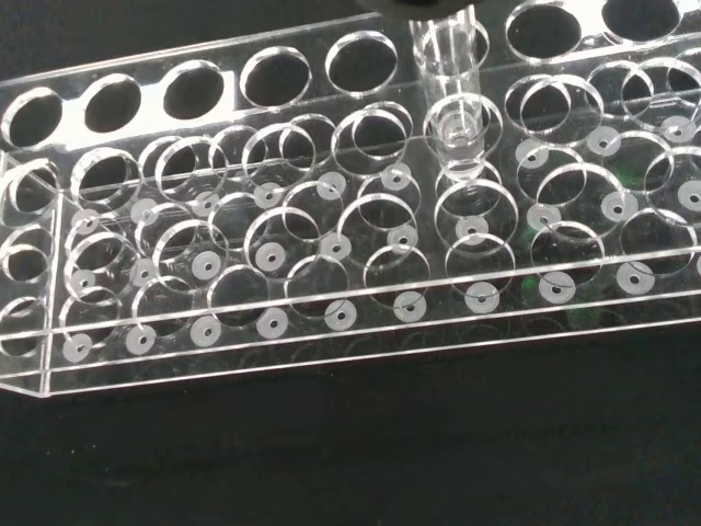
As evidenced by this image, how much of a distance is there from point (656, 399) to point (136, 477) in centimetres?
17.1

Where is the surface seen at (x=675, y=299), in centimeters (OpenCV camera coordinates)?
(10.1, 1.1, 21.3)

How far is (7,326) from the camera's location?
0.219m

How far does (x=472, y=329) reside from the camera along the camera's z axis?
224mm

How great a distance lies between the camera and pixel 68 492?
233 mm

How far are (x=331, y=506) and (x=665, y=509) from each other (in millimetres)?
100

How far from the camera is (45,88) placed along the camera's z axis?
194 millimetres

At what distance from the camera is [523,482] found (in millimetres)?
206

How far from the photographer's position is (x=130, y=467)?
0.759 ft

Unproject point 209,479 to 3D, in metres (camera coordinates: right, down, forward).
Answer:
(-0.048, 0.072, 0.225)

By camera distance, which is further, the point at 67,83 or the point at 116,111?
the point at 116,111

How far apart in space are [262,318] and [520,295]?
0.289 ft

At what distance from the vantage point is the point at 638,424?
205mm

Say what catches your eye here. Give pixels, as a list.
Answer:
- tube [451, 82]

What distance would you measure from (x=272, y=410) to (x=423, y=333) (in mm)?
58

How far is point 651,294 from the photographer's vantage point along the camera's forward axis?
0.213 metres

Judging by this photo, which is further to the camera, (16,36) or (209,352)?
(16,36)
